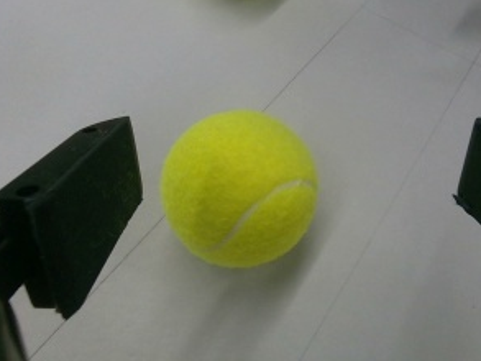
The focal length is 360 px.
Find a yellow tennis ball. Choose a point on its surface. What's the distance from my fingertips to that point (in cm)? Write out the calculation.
Where the fingertips would meet: at (292, 148), depth ≈ 10.8 cm
Yellow tennis ball: at (240, 181), depth ≈ 12.5 cm
Forward = object depth − fingertip depth = 12.5 − 10.8 = 1.7 cm
Right of the fingertips ≈ -1.7 cm
Down from the fingertips ≈ 1.1 cm
Total distance = √(forward² + right² + down²) = √(1.7² + (-1.7)² + 1.1²) = 2.6 cm
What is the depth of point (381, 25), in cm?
26.8
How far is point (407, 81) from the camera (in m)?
0.241
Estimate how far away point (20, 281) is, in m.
0.063
